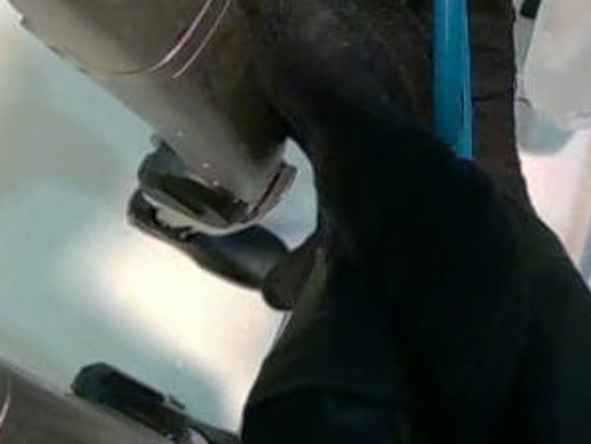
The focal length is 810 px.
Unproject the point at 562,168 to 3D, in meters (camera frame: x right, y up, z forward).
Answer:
(0.293, 0.058, 0.866)

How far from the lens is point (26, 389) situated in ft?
1.21

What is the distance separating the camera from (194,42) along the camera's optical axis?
1.178 feet

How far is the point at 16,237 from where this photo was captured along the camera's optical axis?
0.86 metres

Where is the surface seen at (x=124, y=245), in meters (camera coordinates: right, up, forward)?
(-0.176, -0.023, 0.862)

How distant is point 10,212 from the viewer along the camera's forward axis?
0.87 metres

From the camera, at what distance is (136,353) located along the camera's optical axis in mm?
828

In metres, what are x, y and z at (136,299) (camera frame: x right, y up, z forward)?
(-0.159, -0.076, 0.845)

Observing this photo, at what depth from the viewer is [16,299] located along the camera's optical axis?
84.5cm

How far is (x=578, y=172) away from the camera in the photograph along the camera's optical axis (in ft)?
2.83

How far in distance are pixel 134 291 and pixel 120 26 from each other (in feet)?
1.76

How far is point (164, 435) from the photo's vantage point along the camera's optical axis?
519 millimetres

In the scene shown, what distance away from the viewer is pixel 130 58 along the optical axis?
0.35 m
